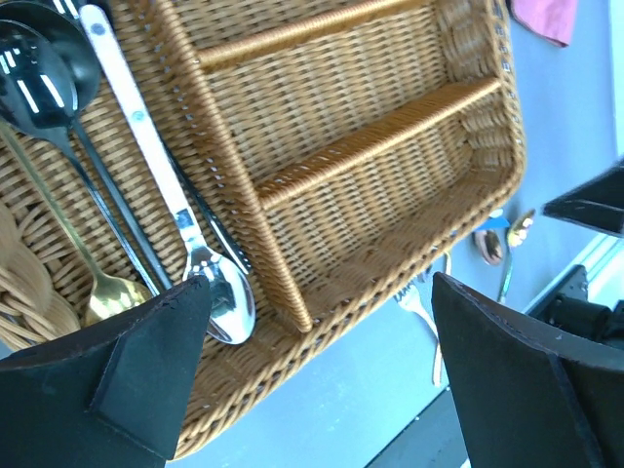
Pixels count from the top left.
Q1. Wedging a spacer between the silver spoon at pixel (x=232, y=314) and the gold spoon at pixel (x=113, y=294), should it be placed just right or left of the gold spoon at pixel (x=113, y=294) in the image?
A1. Right

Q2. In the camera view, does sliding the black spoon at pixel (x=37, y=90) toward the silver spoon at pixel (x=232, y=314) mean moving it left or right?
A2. Right

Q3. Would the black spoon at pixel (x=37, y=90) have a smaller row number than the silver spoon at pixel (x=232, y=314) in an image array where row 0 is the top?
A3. Yes

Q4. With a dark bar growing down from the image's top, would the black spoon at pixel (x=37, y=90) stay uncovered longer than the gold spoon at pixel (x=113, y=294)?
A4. No

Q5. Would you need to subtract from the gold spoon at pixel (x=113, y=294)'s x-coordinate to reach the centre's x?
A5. No

